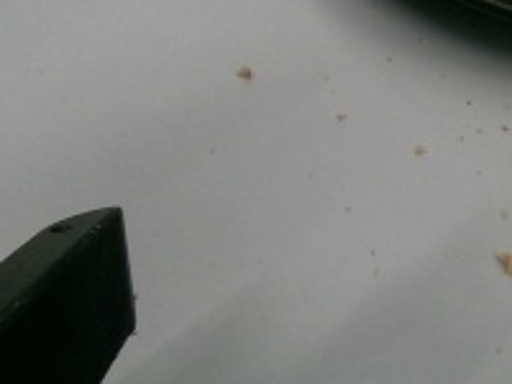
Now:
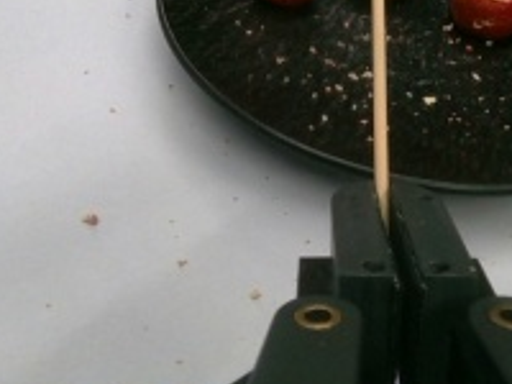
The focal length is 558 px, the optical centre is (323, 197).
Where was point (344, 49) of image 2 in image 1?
out of view
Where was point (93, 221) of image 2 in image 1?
[247, 75]
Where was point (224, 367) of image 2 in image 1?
[395, 218]
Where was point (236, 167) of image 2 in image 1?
[387, 29]
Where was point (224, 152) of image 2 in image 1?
[372, 14]
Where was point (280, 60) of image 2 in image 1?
out of view
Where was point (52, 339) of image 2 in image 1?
[220, 181]
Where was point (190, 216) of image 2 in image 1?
[344, 74]
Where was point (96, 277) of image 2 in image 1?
[256, 127]
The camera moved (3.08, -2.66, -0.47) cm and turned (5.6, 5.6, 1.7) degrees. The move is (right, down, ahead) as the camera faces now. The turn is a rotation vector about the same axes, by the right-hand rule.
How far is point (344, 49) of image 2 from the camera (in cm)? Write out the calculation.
Same point in image 1: out of view, so can't triangulate
Depth by eye ≈ 21.9 cm
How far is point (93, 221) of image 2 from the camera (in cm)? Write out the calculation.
Same point in image 1: (247, 75)
Lens distortion: small
With the camera's turn undone = (247, 75) rotated by (-5.6, -5.6, -1.7) degrees = (189, 133)
Disparity in x = 189 - 93 = 96 px
Pixels from centre = 189 - 323 = -134 px
Depth = (focal length * move right - pixels from centre * move ahead) / disparity = (558 * 3.08 - (-134) * (-0.47)) / 96 = (1718.64 - 62.98) / 96 = 1655.66 / 96 = 17.2 cm
